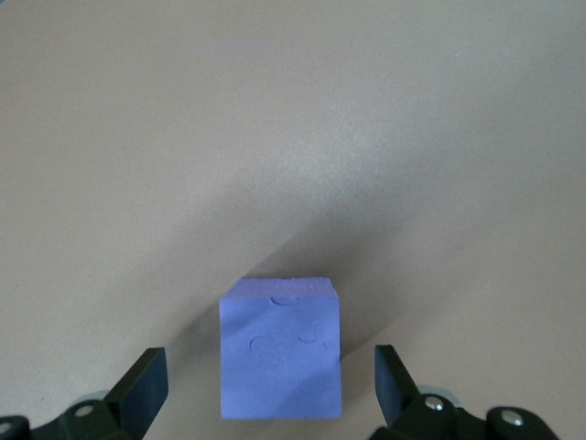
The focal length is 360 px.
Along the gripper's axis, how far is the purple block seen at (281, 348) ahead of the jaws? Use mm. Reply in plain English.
Along where the gripper points, the separation between its tips and the purple block seen at (281, 348) is 10 millimetres.

